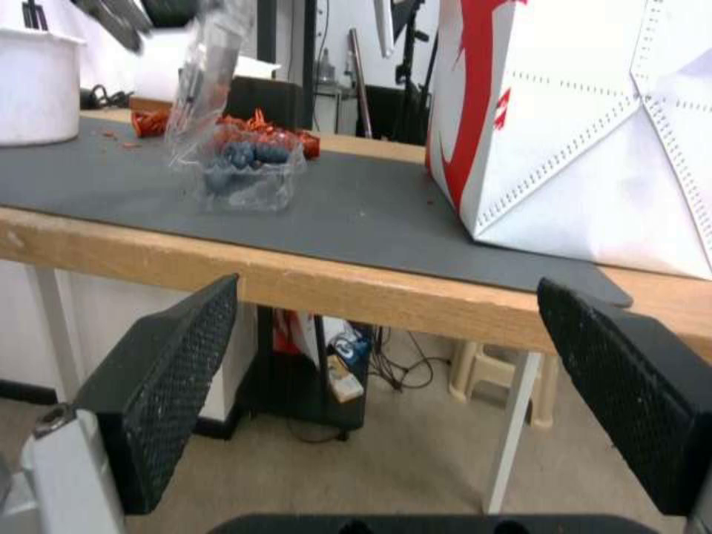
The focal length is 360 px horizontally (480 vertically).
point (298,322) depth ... 1335mm.
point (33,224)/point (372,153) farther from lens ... Point (372,153).
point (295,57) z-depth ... 1293mm.
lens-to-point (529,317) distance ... 214mm.
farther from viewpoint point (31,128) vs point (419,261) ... Point (31,128).
